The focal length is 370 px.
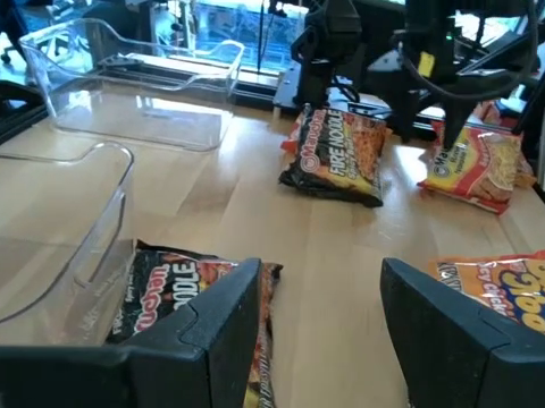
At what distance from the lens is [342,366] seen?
0.888 feet

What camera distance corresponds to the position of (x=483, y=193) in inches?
17.89

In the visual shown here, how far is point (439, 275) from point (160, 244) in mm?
247

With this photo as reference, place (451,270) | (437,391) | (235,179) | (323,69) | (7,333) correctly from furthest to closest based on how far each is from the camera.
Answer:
(323,69) → (235,179) → (451,270) → (7,333) → (437,391)

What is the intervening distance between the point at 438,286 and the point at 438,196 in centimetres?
43.8

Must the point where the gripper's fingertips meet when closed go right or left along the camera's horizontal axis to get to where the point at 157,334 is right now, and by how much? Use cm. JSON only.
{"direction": "left", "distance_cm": 3.4}

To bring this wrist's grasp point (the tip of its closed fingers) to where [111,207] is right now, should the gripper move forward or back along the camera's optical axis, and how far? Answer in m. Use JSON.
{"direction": "forward", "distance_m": 0.121}

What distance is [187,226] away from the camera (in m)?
0.38

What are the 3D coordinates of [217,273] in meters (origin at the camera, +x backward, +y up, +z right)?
(-0.287, -0.054, -0.043)

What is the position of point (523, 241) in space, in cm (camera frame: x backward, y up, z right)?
(-41.8, -4.5, 29.6)

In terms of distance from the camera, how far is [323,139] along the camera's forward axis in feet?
1.51

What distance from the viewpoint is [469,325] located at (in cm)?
6.4

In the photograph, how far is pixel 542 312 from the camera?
0.757ft

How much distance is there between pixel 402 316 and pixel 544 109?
633 millimetres

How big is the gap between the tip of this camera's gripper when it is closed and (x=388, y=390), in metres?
0.20

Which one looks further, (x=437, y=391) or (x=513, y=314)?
(x=513, y=314)

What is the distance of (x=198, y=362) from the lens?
0.06 m

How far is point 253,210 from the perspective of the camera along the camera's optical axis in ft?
1.35

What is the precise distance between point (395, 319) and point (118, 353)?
7.4 cm

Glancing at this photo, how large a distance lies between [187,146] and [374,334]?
345 mm

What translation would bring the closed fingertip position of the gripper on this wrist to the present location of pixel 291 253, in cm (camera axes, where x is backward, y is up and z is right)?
(-25.4, -2.8, 0.5)

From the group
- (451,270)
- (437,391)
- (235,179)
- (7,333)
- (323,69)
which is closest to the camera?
(437,391)

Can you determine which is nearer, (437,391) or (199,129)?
(437,391)

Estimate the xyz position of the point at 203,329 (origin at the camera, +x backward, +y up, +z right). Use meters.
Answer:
(-0.064, -0.022, -0.012)

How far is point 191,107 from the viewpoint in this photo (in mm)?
490

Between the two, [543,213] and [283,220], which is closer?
[283,220]

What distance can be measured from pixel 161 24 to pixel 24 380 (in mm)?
2376
